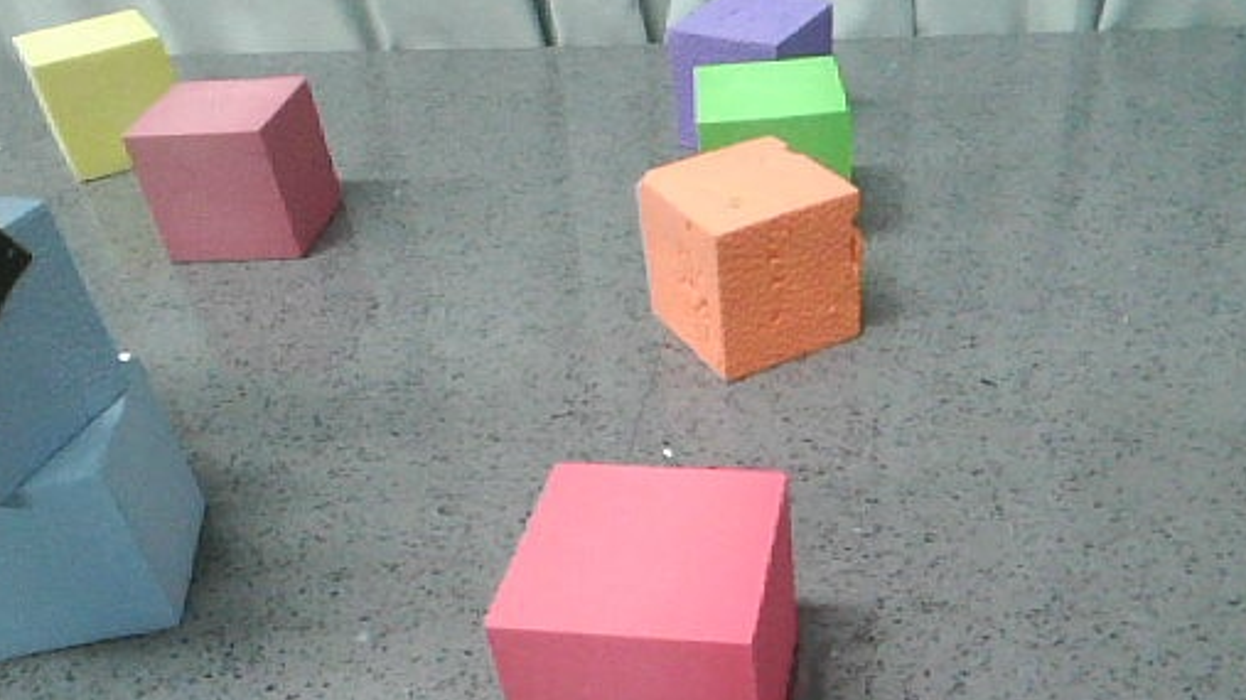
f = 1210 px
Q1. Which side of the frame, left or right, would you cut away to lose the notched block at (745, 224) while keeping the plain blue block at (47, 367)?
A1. right

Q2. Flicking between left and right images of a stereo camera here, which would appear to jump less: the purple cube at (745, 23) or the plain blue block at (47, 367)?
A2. the purple cube

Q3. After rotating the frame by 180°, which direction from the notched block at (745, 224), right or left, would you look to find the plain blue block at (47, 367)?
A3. right

